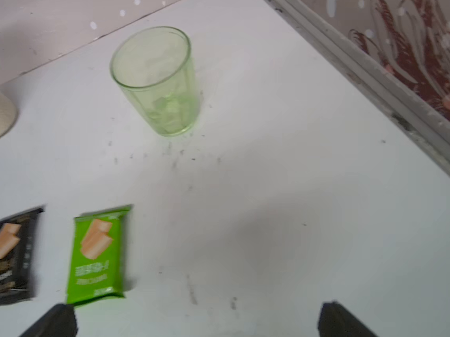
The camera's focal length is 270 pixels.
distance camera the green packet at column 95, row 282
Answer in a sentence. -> The camera is separated from the green packet at column 95, row 282 by 0.209 metres.
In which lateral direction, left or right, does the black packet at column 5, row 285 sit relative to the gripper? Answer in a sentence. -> Compared with the jaws, the black packet at column 5, row 285 is off to the left.
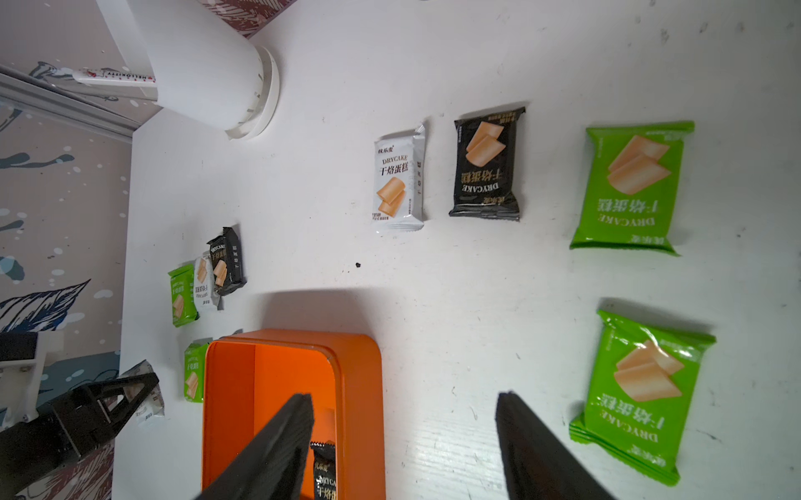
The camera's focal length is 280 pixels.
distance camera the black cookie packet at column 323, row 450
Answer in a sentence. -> The camera is separated from the black cookie packet at column 323, row 450 by 0.245 metres.
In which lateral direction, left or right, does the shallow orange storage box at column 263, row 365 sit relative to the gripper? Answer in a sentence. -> Compared with the jaws, the shallow orange storage box is off to the left.
